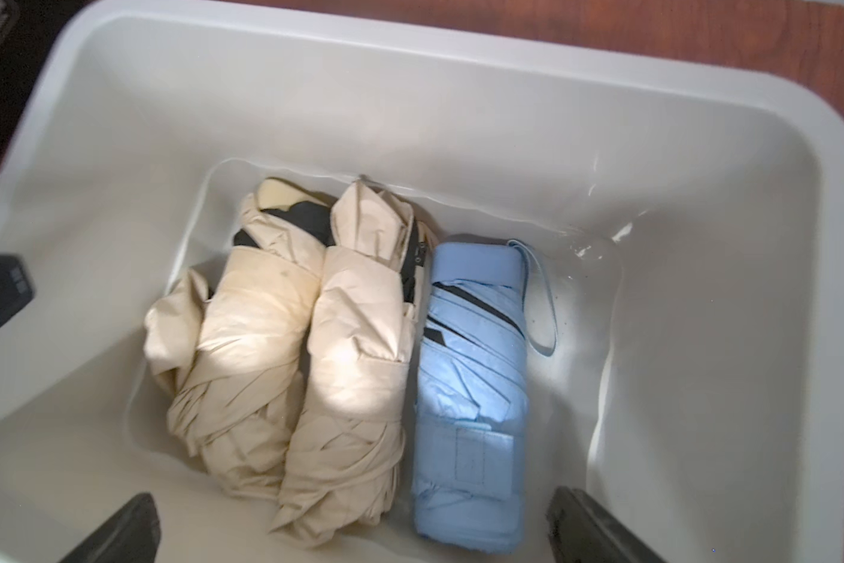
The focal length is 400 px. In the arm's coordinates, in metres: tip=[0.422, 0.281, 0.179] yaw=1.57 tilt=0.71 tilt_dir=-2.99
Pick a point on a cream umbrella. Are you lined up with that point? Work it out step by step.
Cream umbrella: pixel (346, 449)
Going straight down, the gripper lands at: (395, 448)
Gap right in the image ≈ -0.025 m
Gap up in the image ≈ 0.001 m
Image right, in the arm's axes = (cos(yaw), sin(yaw)) = (cos(1.57), sin(1.57)) = (0.001, 1.000)
Image up, in the arm's axes = (-sin(yaw), cos(yaw)) = (-1.000, 0.001)
Move = gap right · image right + gap up · image up = -0.025 · (0.001, 1.000) + 0.001 · (-1.000, 0.001) = (-0.001, -0.025) m
New position = tip + move = (0.422, 0.281) + (-0.001, -0.025) = (0.421, 0.256) m
Distance to move = √((-0.001)² + (-0.025)²) = 0.025 m
Lined up (within 0.02 m)? 0.025 ≥ 0.02, so no
